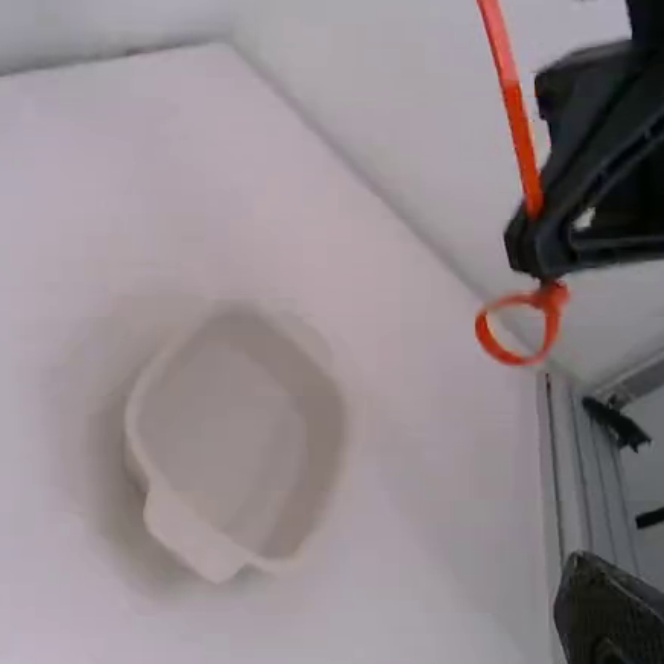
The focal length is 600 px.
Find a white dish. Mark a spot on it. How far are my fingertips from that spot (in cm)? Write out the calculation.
Where the fingertips would meet: at (270, 587), depth ≈ 9.5 cm
White dish: at (235, 443), depth ≈ 40.8 cm
Forward = object depth − fingertip depth = 40.8 − 9.5 = 31.3 cm
Right of the fingertips ≈ -2.2 cm
Down from the fingertips ≈ 1.5 cm
Straight-line distance = √(forward² + right² + down²) = √(31.3² + (-2.2)² + 1.5²) = 31.4 cm
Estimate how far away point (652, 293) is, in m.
0.82
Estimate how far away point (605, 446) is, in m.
0.80
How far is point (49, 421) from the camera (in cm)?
33.1
